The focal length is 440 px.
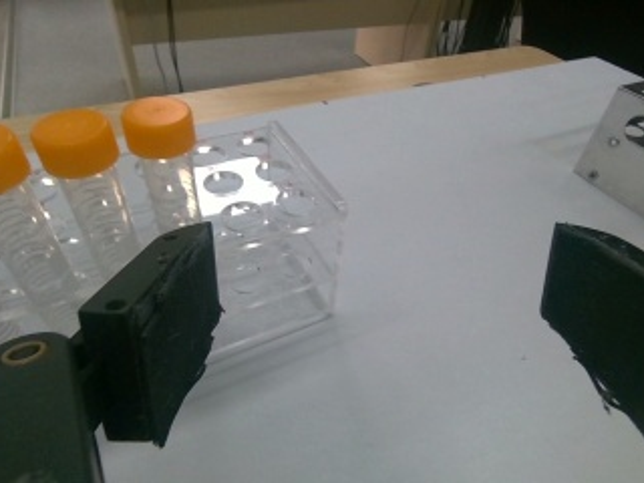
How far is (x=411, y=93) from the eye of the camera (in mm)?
434

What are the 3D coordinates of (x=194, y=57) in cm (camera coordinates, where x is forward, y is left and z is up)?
(212.3, 61.4, 88.9)

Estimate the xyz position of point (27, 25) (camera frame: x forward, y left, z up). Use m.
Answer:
(2.295, 1.524, 1.121)

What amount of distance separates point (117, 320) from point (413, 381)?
0.172 m

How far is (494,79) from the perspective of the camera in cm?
47.7

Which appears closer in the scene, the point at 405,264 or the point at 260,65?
the point at 405,264

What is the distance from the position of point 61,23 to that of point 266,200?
280.9 cm

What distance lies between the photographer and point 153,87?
1.517 m

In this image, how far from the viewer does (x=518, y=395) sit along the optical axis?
0.205m

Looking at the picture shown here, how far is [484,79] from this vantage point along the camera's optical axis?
1.558ft

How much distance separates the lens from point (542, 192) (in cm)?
32.8

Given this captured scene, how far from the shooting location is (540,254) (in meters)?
0.278

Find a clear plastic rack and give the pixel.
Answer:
(282, 230)

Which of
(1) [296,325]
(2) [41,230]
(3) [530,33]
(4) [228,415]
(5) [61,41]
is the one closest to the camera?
(2) [41,230]

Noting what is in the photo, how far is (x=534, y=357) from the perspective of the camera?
0.726 ft

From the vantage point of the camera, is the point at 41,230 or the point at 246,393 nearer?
the point at 41,230

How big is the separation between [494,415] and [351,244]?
125 mm

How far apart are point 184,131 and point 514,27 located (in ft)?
5.261
